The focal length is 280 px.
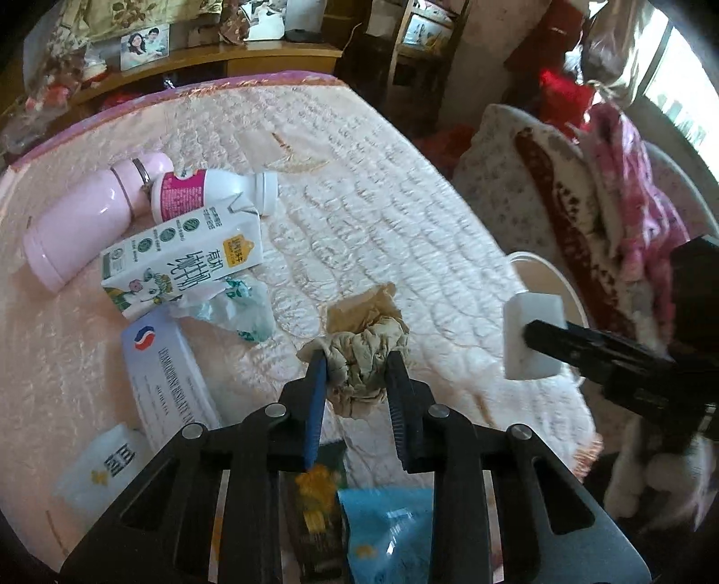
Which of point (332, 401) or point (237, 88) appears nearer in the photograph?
point (332, 401)

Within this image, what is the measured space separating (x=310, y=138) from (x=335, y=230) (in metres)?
0.175

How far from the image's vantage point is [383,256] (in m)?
0.241

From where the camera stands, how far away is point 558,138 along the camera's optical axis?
55.2cm

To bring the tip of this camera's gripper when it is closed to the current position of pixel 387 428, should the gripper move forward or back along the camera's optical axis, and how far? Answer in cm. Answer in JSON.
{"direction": "forward", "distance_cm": 3.6}

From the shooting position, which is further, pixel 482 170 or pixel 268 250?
pixel 482 170

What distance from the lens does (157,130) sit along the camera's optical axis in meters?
0.283

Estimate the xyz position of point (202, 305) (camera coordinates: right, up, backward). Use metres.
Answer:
(-0.090, -0.007, -0.145)

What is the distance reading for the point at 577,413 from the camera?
0.654 feet

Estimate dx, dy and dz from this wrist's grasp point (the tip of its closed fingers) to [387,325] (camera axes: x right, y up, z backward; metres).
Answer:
(0.015, 0.020, 0.002)

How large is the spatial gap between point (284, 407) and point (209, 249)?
125 mm

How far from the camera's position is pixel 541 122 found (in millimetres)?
586

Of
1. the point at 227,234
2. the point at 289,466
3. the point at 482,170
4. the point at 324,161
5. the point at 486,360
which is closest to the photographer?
the point at 289,466

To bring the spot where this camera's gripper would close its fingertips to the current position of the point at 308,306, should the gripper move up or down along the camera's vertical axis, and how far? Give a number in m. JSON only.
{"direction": "up", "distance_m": 0.026}

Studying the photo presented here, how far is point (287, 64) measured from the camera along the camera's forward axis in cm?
90.7

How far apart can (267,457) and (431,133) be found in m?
1.626

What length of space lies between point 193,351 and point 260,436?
0.415 feet

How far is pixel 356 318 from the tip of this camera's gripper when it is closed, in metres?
0.023

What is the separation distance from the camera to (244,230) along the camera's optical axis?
0.167 meters

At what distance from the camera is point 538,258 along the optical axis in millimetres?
445

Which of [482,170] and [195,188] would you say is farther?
[482,170]

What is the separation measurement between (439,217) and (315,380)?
0.250m

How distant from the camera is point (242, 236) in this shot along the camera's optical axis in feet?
0.558

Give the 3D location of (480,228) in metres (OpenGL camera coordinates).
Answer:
(0.151, 0.079, -0.306)

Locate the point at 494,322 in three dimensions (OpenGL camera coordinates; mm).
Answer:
(129, -27, -234)

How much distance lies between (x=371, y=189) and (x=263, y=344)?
202 mm

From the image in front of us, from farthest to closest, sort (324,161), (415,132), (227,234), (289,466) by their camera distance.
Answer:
(415,132)
(324,161)
(227,234)
(289,466)
